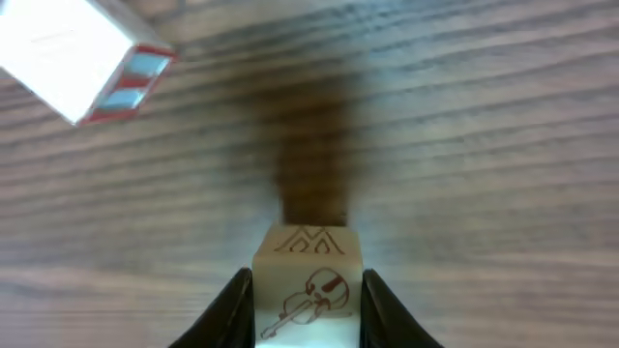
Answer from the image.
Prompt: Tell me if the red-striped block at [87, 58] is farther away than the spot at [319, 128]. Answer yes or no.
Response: No

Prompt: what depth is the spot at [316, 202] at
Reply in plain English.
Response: 12.2 centimeters from the camera.

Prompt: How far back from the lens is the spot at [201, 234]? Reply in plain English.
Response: Close to 12.8 centimeters.

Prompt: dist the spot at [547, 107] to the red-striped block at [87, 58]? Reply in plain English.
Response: That's roughly 14.5 centimeters.

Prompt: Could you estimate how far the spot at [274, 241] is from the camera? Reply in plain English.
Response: Somewhere near 10.2 centimeters.

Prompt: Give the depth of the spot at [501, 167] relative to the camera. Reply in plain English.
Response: Roughly 11.6 centimeters.

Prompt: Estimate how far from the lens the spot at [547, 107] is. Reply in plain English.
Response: The depth is 10.9 centimeters.

